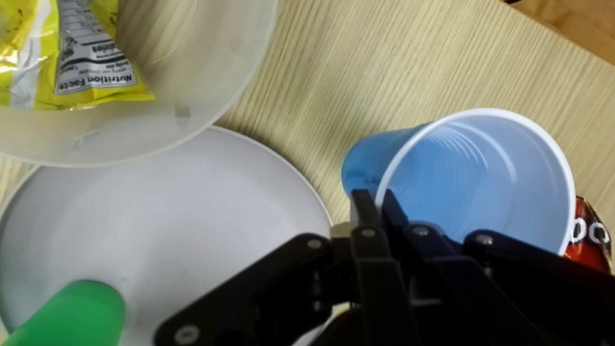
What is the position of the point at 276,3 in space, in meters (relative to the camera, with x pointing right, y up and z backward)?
(-0.016, 0.088, -0.202)

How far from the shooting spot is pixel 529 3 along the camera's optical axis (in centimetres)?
113.3

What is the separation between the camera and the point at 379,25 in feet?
0.966

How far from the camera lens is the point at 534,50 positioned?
1.060 ft

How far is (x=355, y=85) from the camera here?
0.305m

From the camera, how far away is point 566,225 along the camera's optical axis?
16.7 cm

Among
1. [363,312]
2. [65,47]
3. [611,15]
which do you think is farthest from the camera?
[611,15]

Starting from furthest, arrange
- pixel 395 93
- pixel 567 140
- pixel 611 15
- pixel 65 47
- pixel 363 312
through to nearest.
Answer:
1. pixel 611 15
2. pixel 567 140
3. pixel 395 93
4. pixel 65 47
5. pixel 363 312

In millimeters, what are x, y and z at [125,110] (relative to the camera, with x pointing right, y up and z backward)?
(-124, 43, -262)

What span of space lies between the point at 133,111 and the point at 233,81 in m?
0.088

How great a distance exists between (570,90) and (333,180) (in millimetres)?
221

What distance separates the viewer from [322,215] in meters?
0.326

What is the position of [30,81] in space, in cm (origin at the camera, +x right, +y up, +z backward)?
(-15.2, 5.0, -21.2)

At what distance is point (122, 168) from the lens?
0.289 metres

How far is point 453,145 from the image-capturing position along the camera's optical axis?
0.223m

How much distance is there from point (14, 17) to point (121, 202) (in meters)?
0.143

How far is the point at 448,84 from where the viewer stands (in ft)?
1.045

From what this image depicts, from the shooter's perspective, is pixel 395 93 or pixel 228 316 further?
pixel 395 93

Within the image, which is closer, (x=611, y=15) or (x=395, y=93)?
(x=395, y=93)

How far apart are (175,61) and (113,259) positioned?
164mm

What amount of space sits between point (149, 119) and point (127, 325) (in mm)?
188

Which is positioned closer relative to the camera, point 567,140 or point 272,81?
point 272,81

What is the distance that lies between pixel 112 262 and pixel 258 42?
0.708 feet
